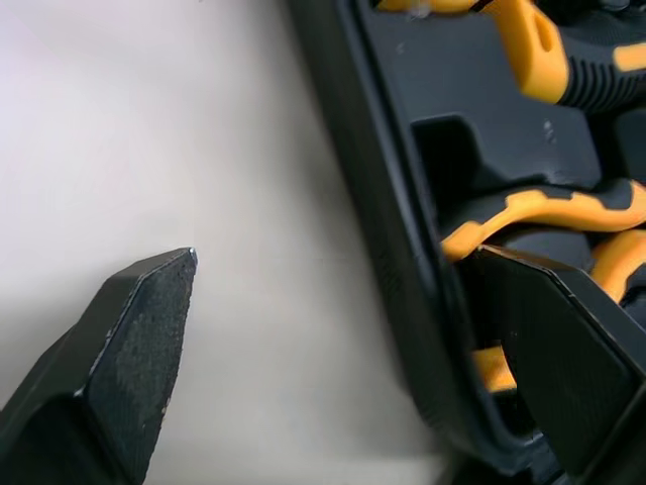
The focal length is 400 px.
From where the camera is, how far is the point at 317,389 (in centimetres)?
10.9

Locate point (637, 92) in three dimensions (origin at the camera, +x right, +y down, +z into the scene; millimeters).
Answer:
(105, -49, 129)

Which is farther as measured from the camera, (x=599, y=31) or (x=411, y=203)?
(x=599, y=31)

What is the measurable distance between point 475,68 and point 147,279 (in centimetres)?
9.6

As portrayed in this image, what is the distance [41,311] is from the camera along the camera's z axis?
0.09 meters

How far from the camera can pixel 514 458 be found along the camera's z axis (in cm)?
9.0

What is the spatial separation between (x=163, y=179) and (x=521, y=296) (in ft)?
0.29

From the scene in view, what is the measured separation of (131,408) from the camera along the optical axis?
65 millimetres

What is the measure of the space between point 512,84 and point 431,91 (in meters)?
0.03

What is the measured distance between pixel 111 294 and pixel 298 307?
0.171ft

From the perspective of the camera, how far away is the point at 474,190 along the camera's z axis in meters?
0.10

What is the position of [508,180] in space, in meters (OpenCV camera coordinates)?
(0.049, -0.016, 0.103)

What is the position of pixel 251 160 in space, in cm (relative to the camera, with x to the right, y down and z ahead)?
(-1.9, -2.2, 11.0)

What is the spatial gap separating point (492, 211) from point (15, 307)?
113mm

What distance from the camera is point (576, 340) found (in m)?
0.06

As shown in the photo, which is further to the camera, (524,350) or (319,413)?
(319,413)

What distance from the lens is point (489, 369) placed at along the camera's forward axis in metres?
0.09

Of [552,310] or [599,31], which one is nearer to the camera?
[552,310]

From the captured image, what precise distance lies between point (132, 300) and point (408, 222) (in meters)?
0.06

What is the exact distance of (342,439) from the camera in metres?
0.11

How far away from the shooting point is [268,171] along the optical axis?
111 mm
